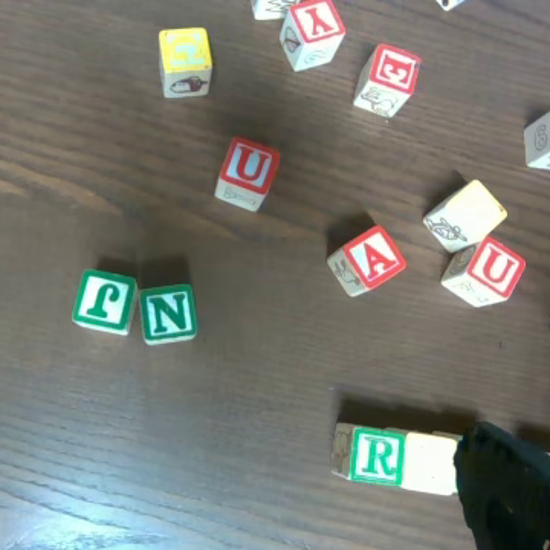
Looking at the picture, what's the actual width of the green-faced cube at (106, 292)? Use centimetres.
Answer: 3 centimetres
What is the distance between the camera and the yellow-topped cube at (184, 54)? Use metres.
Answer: 0.31 metres
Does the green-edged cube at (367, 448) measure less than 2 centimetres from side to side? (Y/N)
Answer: N
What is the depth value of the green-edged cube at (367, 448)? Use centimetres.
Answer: 27 centimetres
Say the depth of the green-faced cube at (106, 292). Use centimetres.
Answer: 27 centimetres
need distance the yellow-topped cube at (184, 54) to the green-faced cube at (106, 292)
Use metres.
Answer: 0.16 metres
